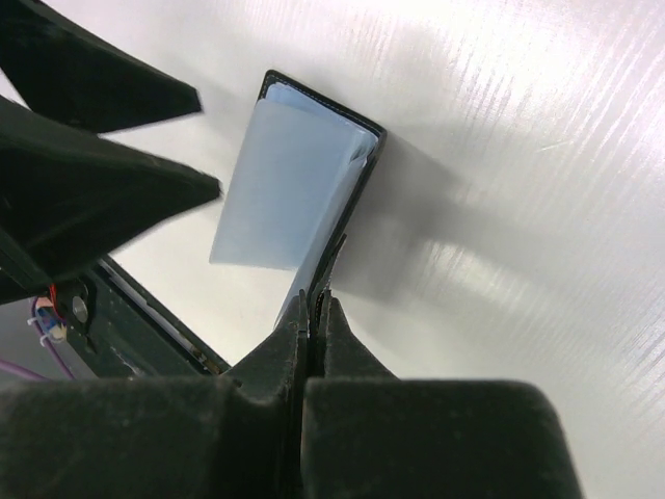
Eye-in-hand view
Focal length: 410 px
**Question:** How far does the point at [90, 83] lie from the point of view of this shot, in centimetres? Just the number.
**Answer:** 19.3

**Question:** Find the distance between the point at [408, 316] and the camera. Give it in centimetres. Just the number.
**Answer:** 22.6

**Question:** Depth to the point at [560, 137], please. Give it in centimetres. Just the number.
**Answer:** 16.9

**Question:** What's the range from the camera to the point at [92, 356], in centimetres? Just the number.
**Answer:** 45.7

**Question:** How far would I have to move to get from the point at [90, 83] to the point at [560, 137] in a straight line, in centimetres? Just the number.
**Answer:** 21.5

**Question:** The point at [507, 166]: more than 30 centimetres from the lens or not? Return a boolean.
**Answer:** false

